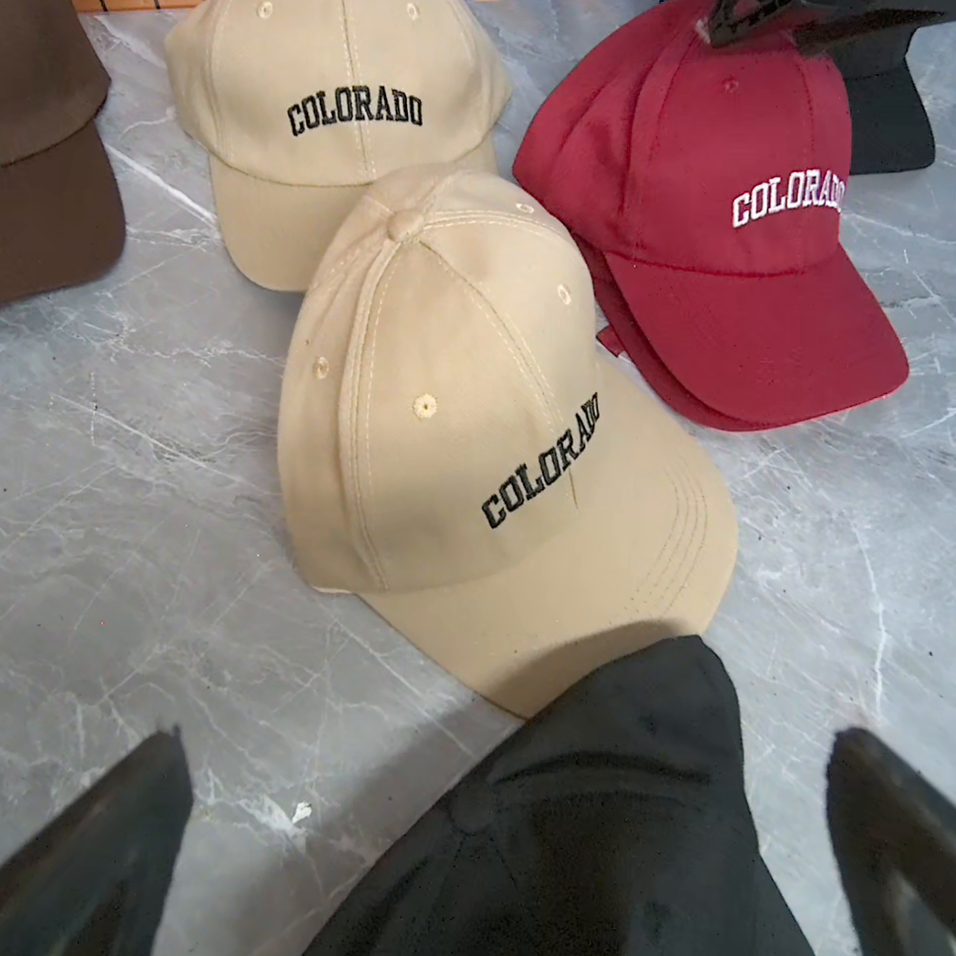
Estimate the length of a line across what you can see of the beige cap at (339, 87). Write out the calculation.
Real span ≈ 18.6 cm
Opposite edges: (210, 168), (468, 8)
Span in the image = √((468 - 210)² + (168 - 8)²) = 304 px
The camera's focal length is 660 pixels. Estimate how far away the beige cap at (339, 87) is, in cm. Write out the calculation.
Depth = focal length × real span / span in the image = 660 × 18.6 / 304 = 40.4 cm
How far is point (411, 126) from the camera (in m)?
0.40
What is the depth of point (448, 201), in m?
0.30
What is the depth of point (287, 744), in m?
0.28
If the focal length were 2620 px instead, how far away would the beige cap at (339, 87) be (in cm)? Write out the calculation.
Depth = focal length × real span / span in the image = 2620 × 18.6 / 304 = 160.3 cm
